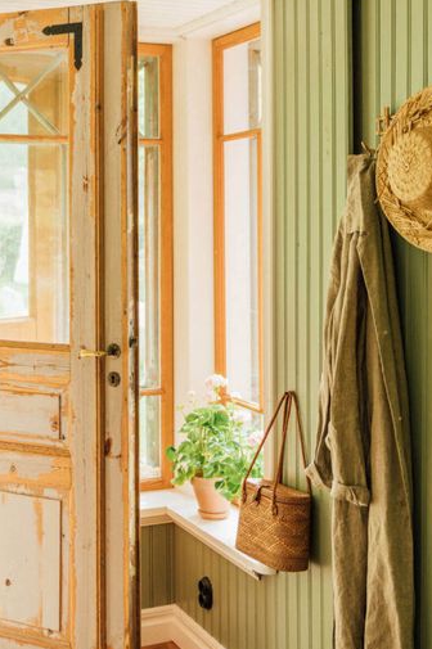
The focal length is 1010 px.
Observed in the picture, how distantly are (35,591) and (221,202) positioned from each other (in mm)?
1602

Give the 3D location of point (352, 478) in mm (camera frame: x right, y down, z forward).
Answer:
(343, 386, 2514)

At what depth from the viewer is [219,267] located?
156 inches

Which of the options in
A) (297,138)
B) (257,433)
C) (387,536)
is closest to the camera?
(387,536)

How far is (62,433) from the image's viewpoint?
3289 millimetres

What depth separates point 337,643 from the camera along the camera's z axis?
2.61 m

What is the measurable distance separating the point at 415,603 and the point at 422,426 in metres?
0.45

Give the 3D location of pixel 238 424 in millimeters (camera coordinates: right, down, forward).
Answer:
(82, 367, 3679)

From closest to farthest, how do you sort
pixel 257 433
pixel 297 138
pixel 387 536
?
pixel 387 536, pixel 297 138, pixel 257 433

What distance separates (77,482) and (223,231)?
1.20m

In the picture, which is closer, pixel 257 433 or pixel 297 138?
pixel 297 138

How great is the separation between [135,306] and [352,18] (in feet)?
3.59

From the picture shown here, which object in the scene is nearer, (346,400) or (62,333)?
(346,400)

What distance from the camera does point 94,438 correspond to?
10.6 feet

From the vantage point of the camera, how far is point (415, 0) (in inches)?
95.9

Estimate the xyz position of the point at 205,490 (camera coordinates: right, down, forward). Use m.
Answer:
(-0.04, 0.60, 3.67)

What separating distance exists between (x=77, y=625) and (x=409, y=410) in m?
1.43

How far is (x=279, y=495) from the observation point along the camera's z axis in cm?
293

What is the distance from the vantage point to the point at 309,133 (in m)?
2.90

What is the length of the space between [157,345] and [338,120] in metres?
1.60

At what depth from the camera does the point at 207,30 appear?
3.75 m

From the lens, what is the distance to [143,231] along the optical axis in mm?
4039
